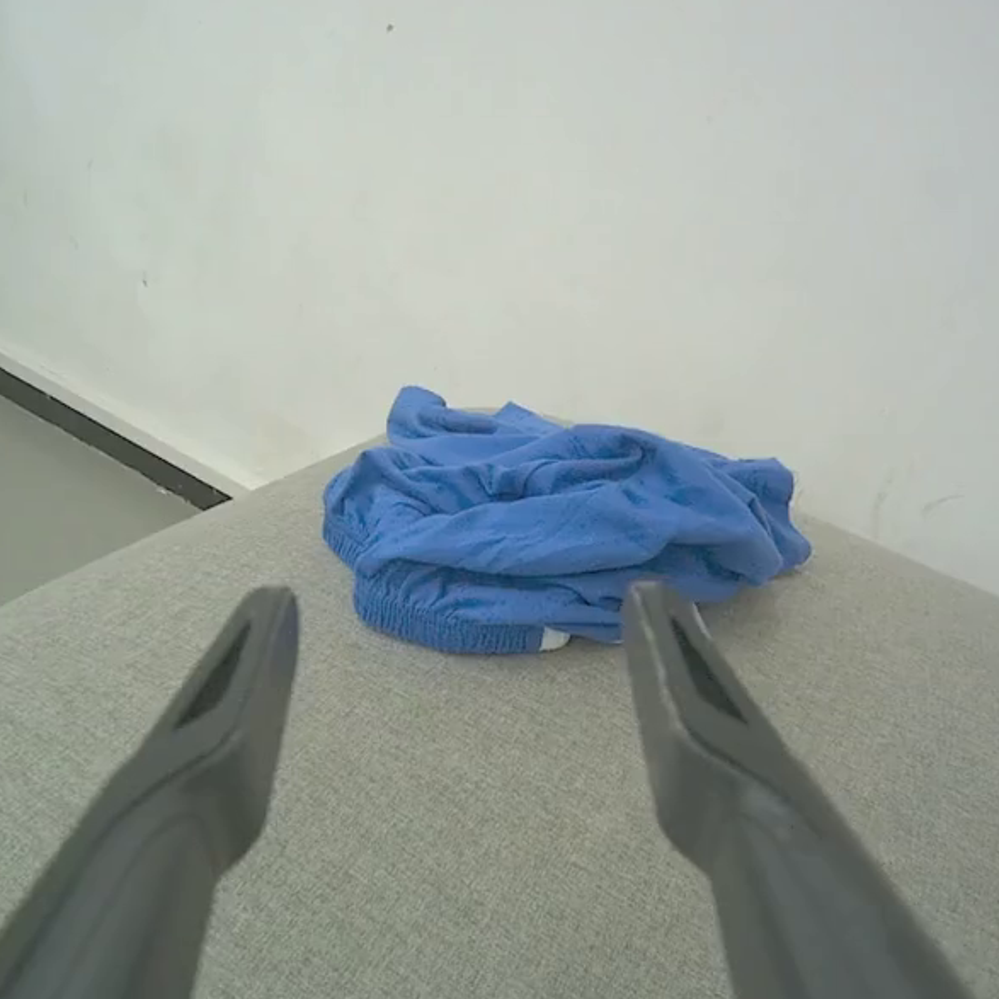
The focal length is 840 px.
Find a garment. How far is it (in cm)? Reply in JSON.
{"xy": [564, 519], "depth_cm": 32.6}
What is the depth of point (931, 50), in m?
0.533
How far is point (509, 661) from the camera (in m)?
0.331
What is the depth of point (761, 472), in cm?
42.4
